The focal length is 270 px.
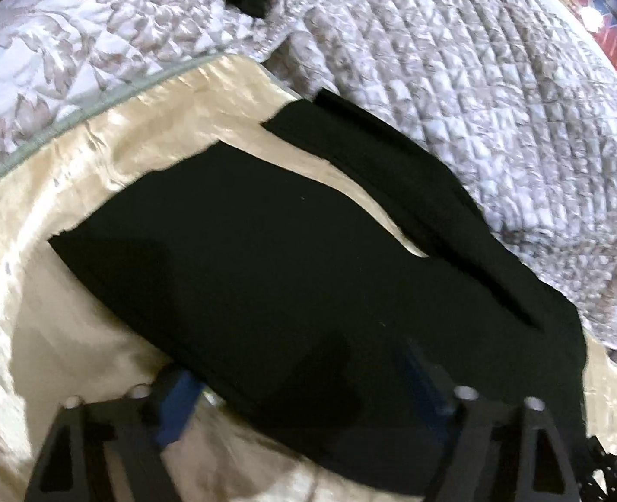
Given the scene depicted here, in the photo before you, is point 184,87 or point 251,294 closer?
point 251,294

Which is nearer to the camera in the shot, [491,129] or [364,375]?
[364,375]

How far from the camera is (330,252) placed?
165 millimetres

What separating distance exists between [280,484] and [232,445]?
2.7 cm

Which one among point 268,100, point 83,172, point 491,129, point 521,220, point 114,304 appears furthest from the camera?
point 521,220

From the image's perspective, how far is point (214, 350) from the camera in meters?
0.103

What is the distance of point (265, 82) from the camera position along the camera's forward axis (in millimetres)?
263

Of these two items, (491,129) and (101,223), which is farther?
(491,129)

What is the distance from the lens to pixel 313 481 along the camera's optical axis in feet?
0.274

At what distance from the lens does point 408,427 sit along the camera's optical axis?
0.344 feet

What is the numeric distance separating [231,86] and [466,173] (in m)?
0.326

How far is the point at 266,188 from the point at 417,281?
131 mm

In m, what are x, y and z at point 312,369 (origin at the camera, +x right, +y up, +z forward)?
(0.002, -0.055, 0.114)

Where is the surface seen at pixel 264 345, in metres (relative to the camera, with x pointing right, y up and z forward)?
(-0.020, -0.043, 0.114)

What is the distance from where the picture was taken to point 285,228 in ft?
0.528

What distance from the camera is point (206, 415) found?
0.087 meters

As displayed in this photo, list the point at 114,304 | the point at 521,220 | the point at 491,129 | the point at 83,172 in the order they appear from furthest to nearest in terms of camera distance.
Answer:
1. the point at 521,220
2. the point at 491,129
3. the point at 83,172
4. the point at 114,304

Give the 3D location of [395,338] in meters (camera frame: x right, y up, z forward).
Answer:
(0.052, -0.052, 0.147)

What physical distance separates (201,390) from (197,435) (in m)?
0.020

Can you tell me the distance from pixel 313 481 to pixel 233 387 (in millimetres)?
56

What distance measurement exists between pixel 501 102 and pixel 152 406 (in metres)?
0.481

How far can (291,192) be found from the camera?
18.4cm

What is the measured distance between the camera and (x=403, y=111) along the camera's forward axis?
30.8 centimetres
